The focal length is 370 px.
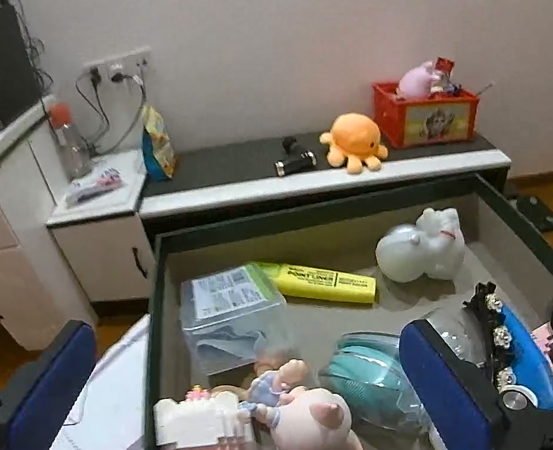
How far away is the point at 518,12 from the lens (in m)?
1.054

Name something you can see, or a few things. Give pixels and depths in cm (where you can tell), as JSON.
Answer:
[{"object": "white toy", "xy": [420, 245], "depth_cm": 24.7}, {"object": "black jewelled hair clip", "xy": [488, 325], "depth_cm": 20.0}, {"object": "yellow highlighter", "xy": [325, 280], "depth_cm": 26.7}, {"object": "teal cup", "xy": [372, 375], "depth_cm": 17.1}, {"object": "bench", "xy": [313, 182], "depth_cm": 98.4}, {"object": "clear plastic box", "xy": [232, 322]}]

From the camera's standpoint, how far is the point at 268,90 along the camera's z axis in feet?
3.825

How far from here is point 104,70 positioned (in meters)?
1.032

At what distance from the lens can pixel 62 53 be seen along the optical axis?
3.196 ft

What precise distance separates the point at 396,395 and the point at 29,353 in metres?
1.348

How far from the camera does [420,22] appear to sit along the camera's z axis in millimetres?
1077

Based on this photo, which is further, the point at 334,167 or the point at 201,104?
the point at 201,104

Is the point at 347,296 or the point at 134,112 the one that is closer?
the point at 347,296

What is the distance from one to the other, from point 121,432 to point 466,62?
149.3 centimetres

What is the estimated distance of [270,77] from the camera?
3.748 feet

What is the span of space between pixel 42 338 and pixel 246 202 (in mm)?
836

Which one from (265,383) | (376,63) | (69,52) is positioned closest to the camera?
(265,383)

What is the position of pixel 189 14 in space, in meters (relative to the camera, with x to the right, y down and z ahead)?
(-0.261, -0.657, 0.985)

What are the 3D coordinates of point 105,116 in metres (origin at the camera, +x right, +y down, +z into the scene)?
(-0.583, -0.372, 1.121)

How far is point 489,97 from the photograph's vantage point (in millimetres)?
1264

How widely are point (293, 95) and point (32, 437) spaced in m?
1.234

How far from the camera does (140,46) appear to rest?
1017 mm
